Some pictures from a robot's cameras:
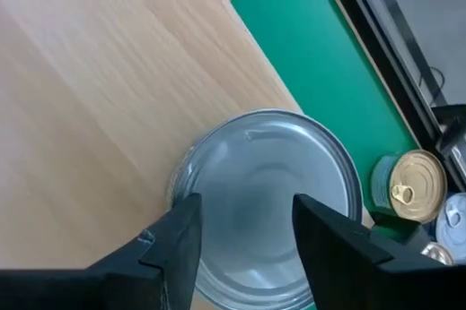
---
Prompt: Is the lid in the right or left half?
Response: Right.

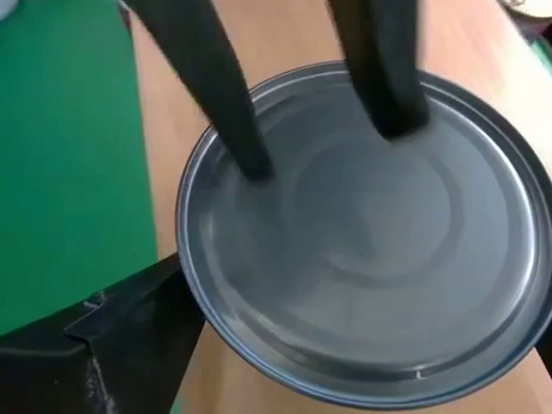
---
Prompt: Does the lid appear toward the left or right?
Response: Right.

